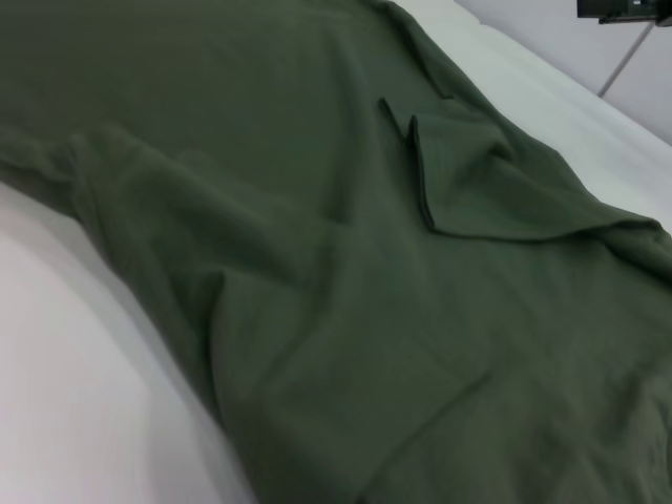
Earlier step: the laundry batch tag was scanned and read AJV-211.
Range to the surface at (221, 189)? Answer in a sentence.
Answer:
The surface at (221, 189) has a depth from the camera of 29.9 cm.
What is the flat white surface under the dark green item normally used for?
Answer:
Putting things on
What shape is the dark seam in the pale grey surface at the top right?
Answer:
It is a thin, straight line.
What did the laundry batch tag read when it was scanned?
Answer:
AJV-211
Which of the surface at (413, 249) and the shirt @ (315, 314) is at the greater distance from the camera? Answer in a sentence.
Answer:
In this photo, of the surface at (413, 249) and the shirt @ (315, 314), the more distant one is the surface at (413, 249).
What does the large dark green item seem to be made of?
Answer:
Soft fabric
Is the distance from the camera to the surface at (506, 403) greater than the distance to the surface at (465, 54)?
Answer:
No.
